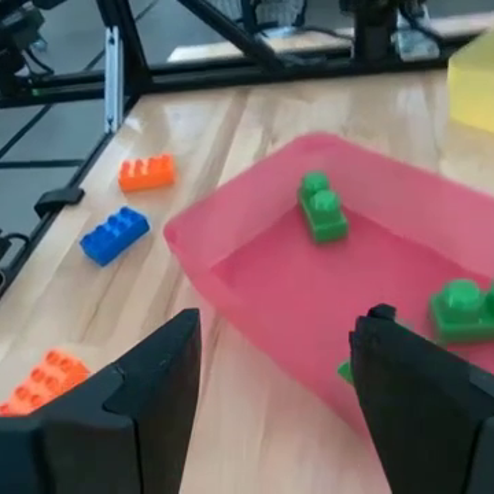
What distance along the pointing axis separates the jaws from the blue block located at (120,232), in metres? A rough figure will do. Roughly 0.33 metres ahead of the tips.
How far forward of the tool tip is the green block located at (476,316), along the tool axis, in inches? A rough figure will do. It's 6 inches.
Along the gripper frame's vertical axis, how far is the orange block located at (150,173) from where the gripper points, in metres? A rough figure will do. It's 0.04 metres down in the gripper's frame.
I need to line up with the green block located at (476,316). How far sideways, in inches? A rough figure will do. 6 inches right.
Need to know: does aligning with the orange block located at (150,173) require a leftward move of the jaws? yes
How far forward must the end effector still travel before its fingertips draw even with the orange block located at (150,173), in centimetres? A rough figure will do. Estimated 42 centimetres.
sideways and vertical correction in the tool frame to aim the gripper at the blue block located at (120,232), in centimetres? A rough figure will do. Move 12 centimetres left and 9 centimetres down.
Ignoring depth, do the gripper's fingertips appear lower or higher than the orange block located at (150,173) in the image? In the image, the gripper's fingertips appear lower than the orange block located at (150,173).
